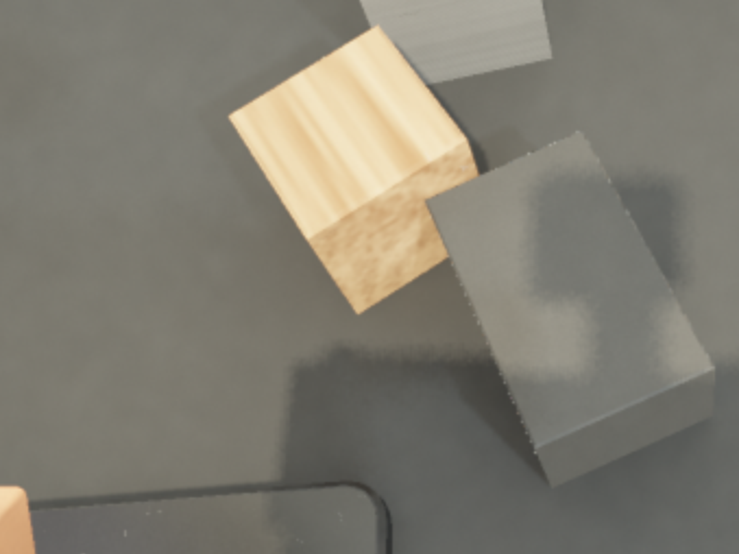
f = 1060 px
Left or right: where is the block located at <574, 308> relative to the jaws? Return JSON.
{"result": "right"}

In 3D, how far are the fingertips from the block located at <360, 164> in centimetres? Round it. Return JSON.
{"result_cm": 15}

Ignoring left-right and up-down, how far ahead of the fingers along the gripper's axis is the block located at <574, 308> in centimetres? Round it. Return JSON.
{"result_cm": 12}

